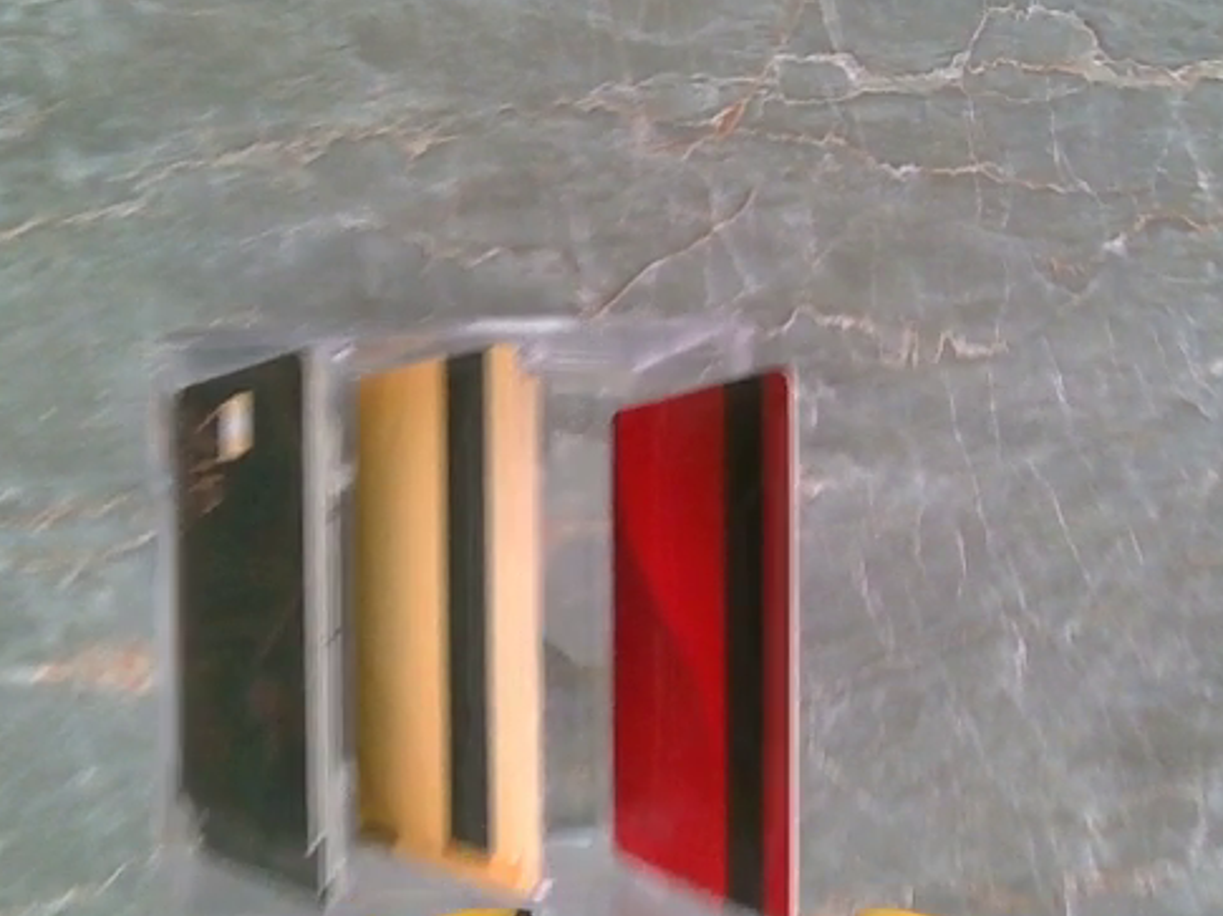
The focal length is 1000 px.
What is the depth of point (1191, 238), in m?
0.232
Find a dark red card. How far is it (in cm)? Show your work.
Location: (702, 498)
Opposite edges: (704, 389), (704, 892)
Apparent size = 892 − 389 = 503 px
Actual size ≈ 8.2 cm
Distance from the camera = focal length × actual size / apparent size = 1000 × 8.2 / 503 = 16.3 cm
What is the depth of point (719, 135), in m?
0.221
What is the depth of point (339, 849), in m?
0.170
